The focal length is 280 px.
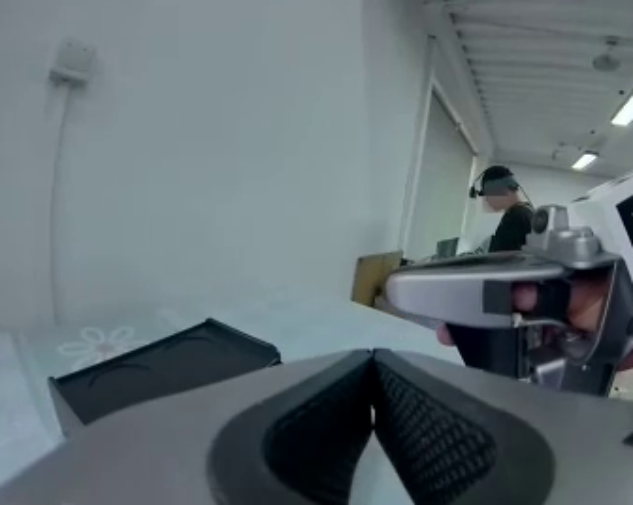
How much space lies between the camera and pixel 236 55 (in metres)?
0.75

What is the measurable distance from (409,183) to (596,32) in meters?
1.98

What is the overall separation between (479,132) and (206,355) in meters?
4.31

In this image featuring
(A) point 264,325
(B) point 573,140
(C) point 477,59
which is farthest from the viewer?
(B) point 573,140

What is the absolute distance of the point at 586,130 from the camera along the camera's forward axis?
8.265 feet

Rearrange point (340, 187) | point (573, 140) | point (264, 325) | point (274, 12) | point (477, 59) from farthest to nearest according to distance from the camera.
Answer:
point (573, 140)
point (477, 59)
point (340, 187)
point (274, 12)
point (264, 325)

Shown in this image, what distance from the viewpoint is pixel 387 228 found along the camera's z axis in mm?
1917

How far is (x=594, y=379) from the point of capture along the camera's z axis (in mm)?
128

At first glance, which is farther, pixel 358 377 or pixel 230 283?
pixel 230 283

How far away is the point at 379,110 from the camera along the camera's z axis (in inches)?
57.94

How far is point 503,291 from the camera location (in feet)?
0.44

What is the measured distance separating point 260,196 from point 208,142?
0.27 metres

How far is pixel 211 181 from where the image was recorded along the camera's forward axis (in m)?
0.83

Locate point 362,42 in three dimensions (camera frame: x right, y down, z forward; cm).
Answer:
(20.4, -105.6, 118.6)

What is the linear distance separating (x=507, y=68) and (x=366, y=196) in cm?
226.4

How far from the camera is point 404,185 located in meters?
2.01

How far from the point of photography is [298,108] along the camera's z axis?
3.331 feet

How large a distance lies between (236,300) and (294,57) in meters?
0.87

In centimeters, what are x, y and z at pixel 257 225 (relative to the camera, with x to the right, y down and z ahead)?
(-21.3, -9.5, 101.8)

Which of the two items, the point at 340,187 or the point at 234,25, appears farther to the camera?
the point at 340,187

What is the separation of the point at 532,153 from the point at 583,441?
205.27 inches

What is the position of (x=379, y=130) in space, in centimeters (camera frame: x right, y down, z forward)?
(35.8, -71.0, 153.0)

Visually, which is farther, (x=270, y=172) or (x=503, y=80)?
(x=503, y=80)
